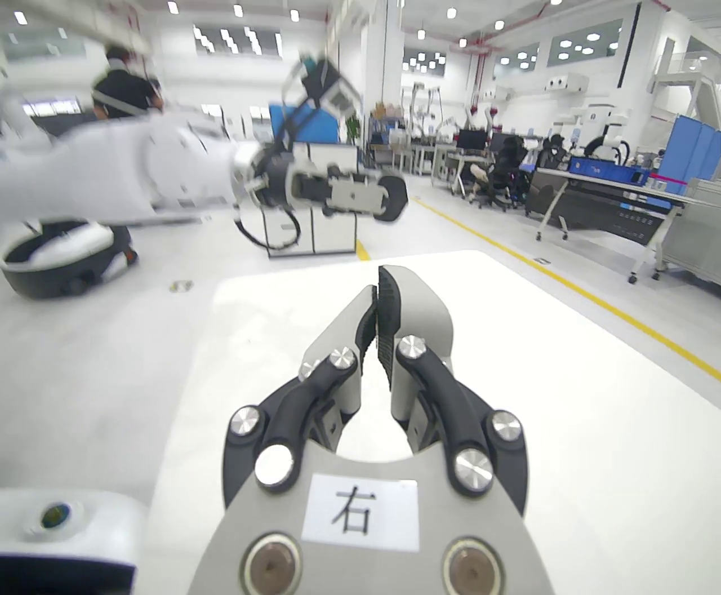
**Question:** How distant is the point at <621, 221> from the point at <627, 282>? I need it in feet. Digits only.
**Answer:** 2.2

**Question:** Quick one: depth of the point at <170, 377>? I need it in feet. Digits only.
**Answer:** 4.3

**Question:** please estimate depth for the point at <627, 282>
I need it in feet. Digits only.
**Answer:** 7.5

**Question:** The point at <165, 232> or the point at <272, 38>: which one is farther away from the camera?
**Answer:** point at <272, 38>

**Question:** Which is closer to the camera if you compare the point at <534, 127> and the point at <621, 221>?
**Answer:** point at <621, 221>

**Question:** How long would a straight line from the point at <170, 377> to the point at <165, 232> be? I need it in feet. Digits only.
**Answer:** 8.7

